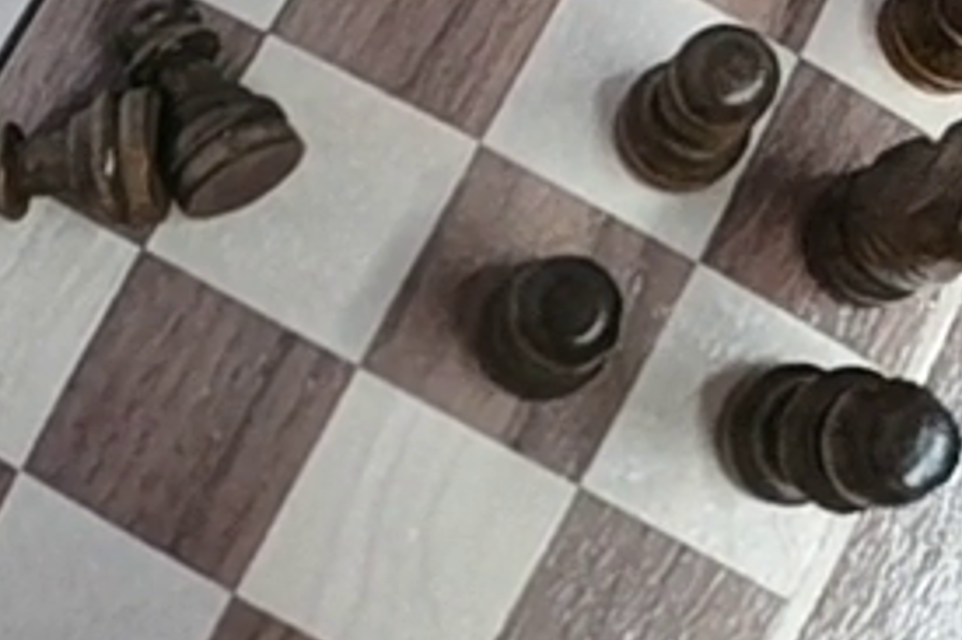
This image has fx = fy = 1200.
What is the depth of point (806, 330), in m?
0.141
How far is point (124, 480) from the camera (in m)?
0.140
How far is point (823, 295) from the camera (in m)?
0.141
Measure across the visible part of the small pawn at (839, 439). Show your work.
Actual size ≈ 1.4 cm
Edges: (835, 512), (843, 369)
Apparent size = √((843 − 835)² + (512 − 369)²) = 143 px
